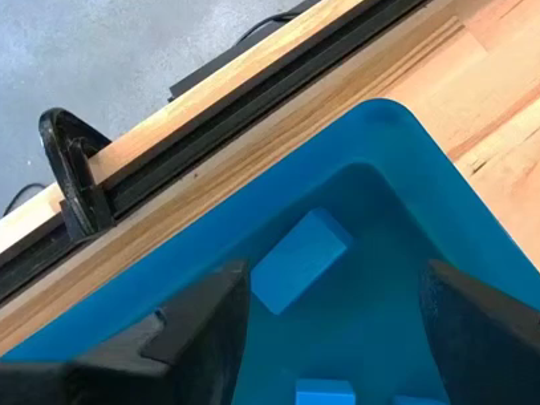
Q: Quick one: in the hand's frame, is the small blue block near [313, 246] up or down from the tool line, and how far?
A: down 5.0 cm
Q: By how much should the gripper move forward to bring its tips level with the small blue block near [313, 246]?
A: 12.5 cm
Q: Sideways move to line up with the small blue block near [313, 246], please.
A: left 0.4 cm
